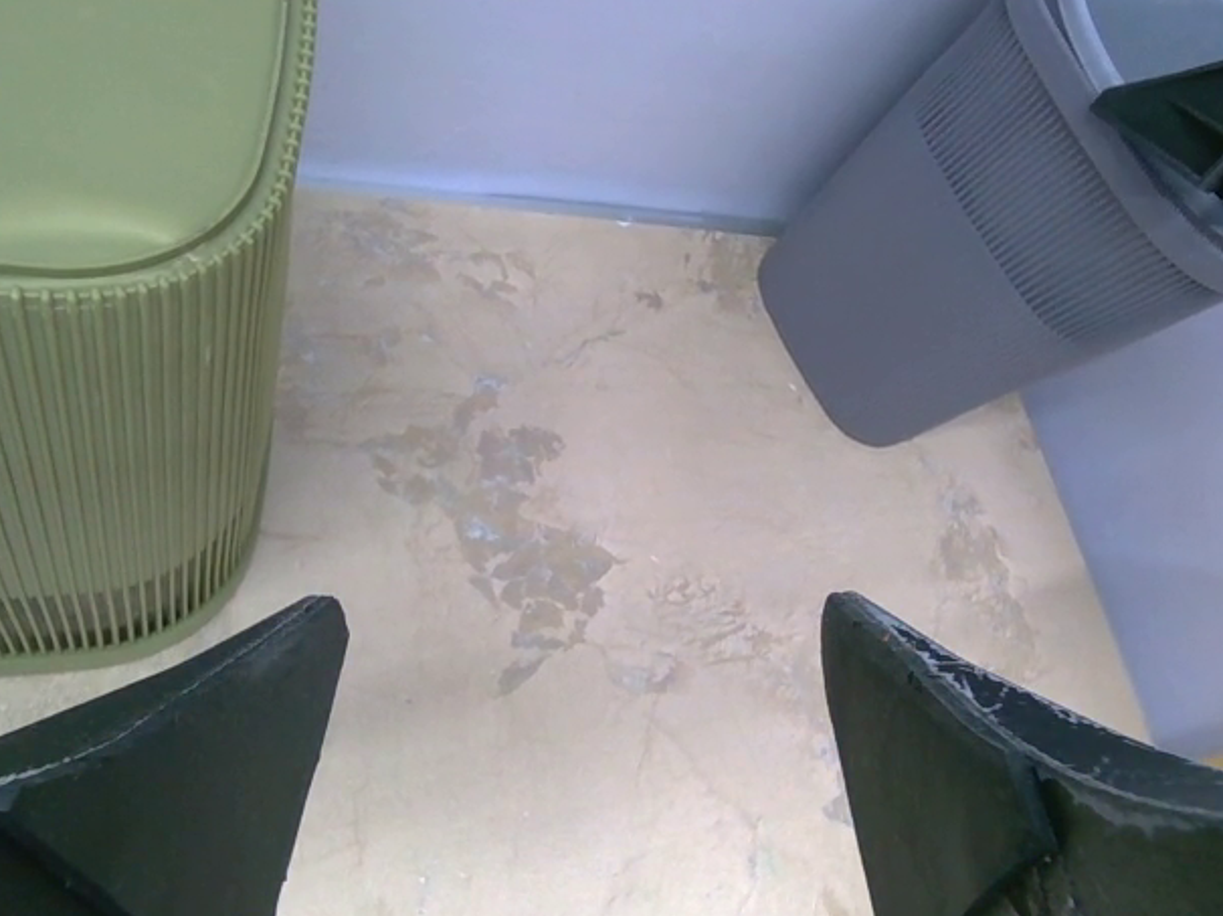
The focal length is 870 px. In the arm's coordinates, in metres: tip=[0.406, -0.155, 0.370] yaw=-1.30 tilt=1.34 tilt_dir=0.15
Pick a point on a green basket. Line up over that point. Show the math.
Green basket: pixel (29, 134)
Going straight down, the gripper lands at: (283, 802)
Error right in the picture ≈ -0.115 m
Error up in the picture ≈ 0.103 m
Picture right, in the arm's axes = (cos(yaw), sin(yaw)) = (cos(-1.30), sin(-1.30)) = (0.267, -0.964)
Picture up, in the arm's axes = (-sin(yaw), cos(yaw)) = (0.964, 0.267)
Move = error right × picture right + error up × picture up = -0.115 × (0.267, -0.964) + 0.103 × (0.964, 0.267) = (0.069, 0.138) m
New position = tip + move = (0.406, -0.155) + (0.069, 0.138) = (0.475, -0.017) m
Distance to move = √(0.069² + 0.138²) = 0.154 m
Lined up to begin with (within 0.02 m)? 0.154 ≥ 0.02, so no
